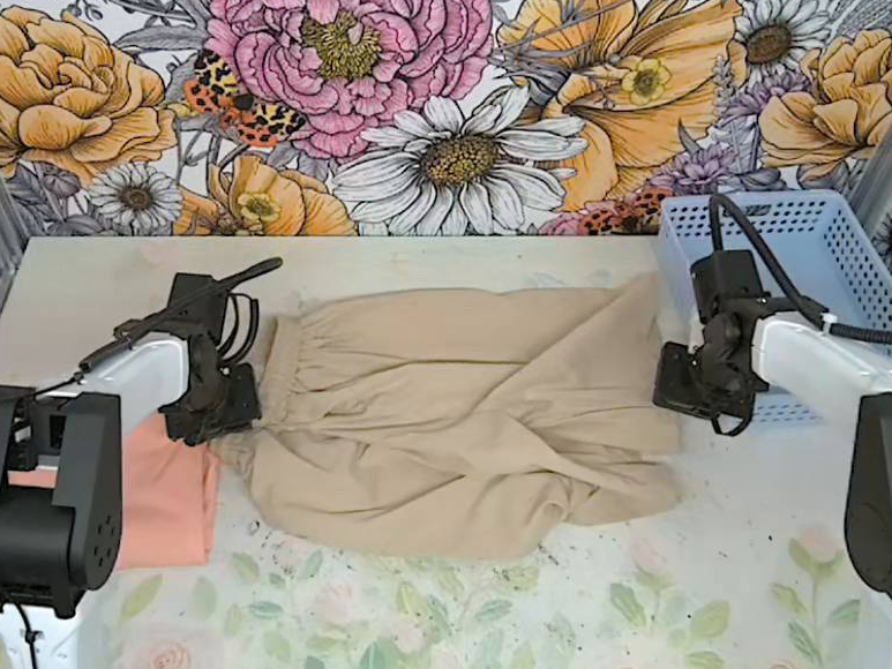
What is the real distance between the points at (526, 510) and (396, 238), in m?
0.483
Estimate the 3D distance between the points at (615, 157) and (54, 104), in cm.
72.8
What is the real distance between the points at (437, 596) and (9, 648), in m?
0.449
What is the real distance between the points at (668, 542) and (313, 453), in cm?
40.0
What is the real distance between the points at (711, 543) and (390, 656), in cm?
37.2
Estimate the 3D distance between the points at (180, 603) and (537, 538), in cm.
38.1
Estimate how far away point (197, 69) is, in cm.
106.6
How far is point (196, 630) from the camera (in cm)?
89.2
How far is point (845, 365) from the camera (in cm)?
63.7
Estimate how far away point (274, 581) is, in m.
0.923
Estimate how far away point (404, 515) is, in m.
0.948
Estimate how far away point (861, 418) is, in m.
0.572
